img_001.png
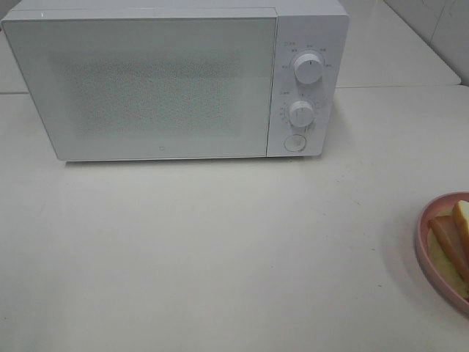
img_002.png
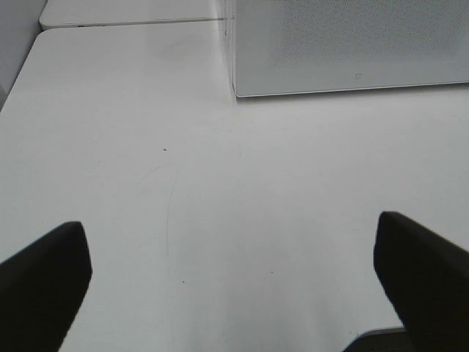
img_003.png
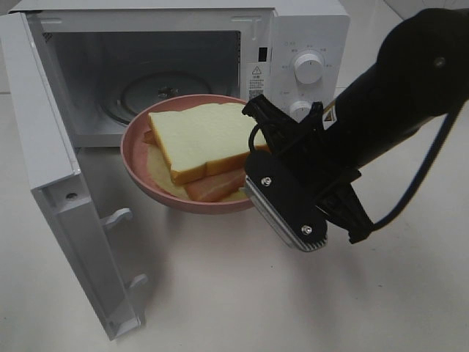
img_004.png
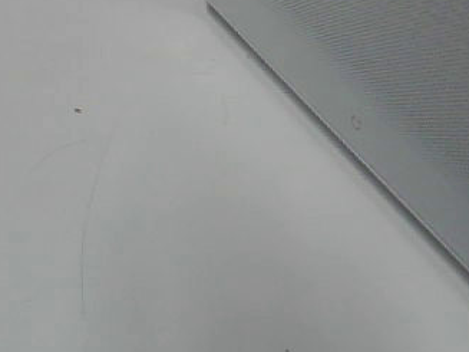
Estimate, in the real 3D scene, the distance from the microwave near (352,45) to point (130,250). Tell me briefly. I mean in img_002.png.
Around 15.0 inches.
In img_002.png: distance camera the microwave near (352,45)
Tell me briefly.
I'd say 19.2 inches.
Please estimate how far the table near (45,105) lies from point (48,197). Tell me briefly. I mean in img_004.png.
Around 3.1 inches, point to point.
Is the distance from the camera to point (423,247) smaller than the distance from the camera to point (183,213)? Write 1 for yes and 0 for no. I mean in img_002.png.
1
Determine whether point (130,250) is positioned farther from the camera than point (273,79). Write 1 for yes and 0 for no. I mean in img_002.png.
0
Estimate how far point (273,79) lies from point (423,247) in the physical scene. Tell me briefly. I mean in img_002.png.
The distance is about 17.5 inches.
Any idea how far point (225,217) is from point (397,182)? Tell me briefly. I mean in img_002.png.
Best guess: 8.6 inches.
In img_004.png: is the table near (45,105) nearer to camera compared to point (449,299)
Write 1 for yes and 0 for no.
0
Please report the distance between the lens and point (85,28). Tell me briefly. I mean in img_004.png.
About 21.2 inches from the camera.
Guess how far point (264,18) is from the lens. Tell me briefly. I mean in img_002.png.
About 17.6 inches from the camera.
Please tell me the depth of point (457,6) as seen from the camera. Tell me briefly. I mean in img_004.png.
The camera is 12.4 inches from point (457,6).
